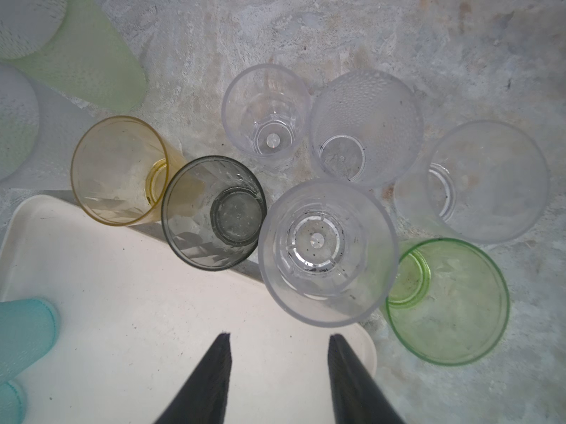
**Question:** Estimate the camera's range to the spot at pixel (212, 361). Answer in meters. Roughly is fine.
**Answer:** 0.08 meters

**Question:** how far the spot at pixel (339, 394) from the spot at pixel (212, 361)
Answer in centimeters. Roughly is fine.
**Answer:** 4 centimeters

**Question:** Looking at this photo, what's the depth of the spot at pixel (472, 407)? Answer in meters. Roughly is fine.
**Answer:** 0.22 meters

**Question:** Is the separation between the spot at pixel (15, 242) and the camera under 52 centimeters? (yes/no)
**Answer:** Yes

